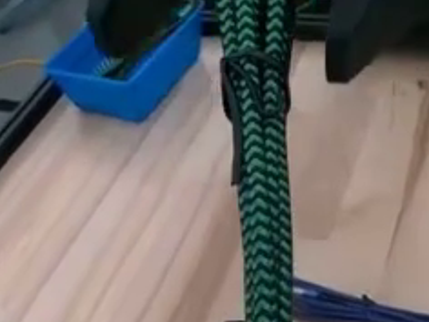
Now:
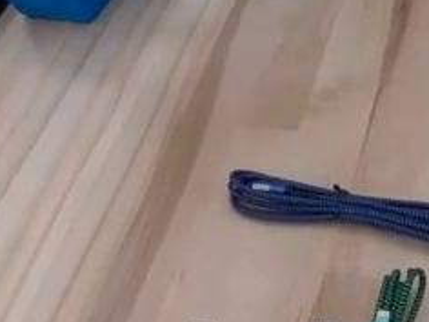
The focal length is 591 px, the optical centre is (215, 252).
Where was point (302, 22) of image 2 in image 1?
[333, 142]
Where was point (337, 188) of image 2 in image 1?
[364, 297]
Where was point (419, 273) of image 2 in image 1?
out of view
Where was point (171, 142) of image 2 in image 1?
[212, 240]
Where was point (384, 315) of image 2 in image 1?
out of view
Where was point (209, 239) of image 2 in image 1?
out of view
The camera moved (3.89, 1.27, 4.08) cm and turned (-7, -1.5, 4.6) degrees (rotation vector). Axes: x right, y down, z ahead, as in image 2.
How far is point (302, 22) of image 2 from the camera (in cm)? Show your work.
Same point in image 1: (333, 142)
Lens distortion: small
Without the rotation = (333, 142) rotated by (7, 1.5, -4.6) degrees = (341, 54)
Shift in x = 341 - 302 = 39 px
Pixels from centre = 341 - 215 = 126 px
Depth = (focal length * move right - pixels from centre * move ahead) / shift = (591 * 3.89 - 126 * 4.08) / 39 = (2298.99 - 514.08) / 39 = 1784.91 / 39 = 45.8 cm
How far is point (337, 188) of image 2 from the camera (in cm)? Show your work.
Same point in image 1: (364, 297)
Lens distortion: small
Without the rotation = (364, 297) rotated by (7, 1.5, -4.6) degrees = (381, 212)
Shift in x = 381 - 337 = 44 px
Pixels from centre = 381 - 215 = 166 px
Depth = (focal length * move right - pixels from centre * move ahead) / shift = (591 * 3.89 - 166 * 4.08) / 44 = (2298.99 - 677.28) / 44 = 1621.71 / 44 = 36.9 cm
